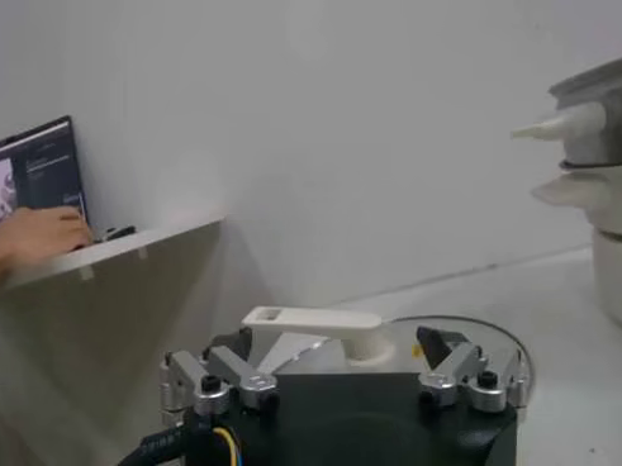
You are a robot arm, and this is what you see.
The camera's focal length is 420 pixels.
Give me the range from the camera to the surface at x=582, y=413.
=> around 0.289 m
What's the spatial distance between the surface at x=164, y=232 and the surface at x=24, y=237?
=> around 0.164 m
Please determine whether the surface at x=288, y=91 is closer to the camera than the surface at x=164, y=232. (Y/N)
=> N
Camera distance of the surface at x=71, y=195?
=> around 0.800 m
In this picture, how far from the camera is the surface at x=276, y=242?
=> around 0.732 m
